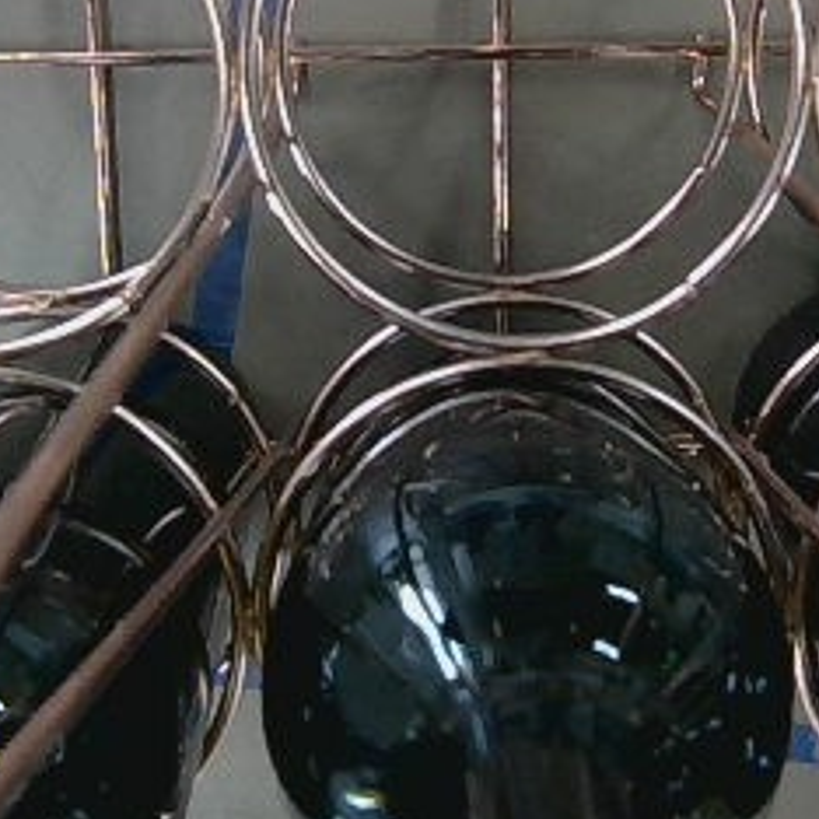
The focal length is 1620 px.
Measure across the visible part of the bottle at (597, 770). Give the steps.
True span ≈ 6.5 cm
Edges: (278, 770), (778, 770)
Span in pixels = 778 − 278 = 500 px
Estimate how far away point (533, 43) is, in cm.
34.8
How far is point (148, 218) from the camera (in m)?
0.357
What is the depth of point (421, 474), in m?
0.212
